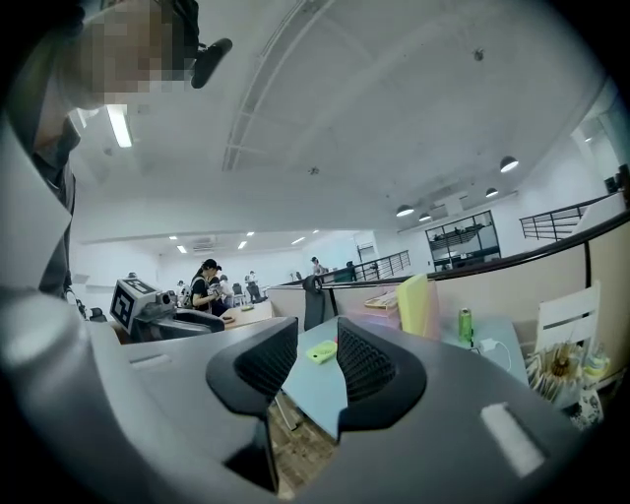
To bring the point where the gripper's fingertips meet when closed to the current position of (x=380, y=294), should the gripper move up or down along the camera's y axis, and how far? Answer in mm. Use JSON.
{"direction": "down", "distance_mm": 229}

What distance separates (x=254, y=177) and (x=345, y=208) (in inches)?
104.59

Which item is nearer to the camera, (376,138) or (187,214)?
(187,214)

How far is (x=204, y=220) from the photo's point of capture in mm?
2281

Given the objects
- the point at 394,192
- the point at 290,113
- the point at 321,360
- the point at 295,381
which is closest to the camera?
the point at 295,381

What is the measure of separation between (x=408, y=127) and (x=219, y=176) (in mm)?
4043

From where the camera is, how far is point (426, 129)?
2338mm

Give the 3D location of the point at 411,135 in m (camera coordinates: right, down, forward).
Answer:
(2.183, -2.503, 2.556)

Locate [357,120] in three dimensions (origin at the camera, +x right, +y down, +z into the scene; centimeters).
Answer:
(78.3, -232.6, 222.7)

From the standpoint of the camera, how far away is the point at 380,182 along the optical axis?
171.32 inches

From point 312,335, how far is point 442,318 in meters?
0.838

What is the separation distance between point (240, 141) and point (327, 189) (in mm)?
2520

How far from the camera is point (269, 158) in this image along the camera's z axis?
2.774m

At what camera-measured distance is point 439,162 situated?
135.08 inches

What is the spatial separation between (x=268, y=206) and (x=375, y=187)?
11.744 feet

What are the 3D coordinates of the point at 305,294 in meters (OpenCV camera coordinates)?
(-0.113, 0.554, 1.620)

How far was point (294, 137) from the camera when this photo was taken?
7.898 ft

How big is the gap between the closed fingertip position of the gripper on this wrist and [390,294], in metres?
0.755

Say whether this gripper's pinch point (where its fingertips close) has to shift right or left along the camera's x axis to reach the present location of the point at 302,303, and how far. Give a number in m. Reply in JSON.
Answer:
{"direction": "left", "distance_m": 0.156}

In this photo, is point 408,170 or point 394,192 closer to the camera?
point 408,170

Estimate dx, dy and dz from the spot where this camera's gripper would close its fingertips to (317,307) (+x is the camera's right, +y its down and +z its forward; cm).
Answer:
(2.3, 49.4, 114.4)

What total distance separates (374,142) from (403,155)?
1.062 metres

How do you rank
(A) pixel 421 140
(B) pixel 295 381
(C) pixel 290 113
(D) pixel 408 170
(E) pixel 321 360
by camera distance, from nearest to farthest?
(B) pixel 295 381, (E) pixel 321 360, (C) pixel 290 113, (A) pixel 421 140, (D) pixel 408 170

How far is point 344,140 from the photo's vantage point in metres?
2.683

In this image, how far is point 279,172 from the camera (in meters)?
3.192

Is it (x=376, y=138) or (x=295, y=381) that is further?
(x=376, y=138)

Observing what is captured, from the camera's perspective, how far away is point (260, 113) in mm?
1767
